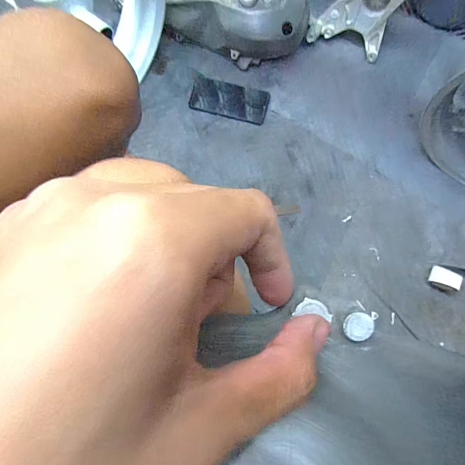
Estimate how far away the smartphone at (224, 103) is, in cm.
68.9
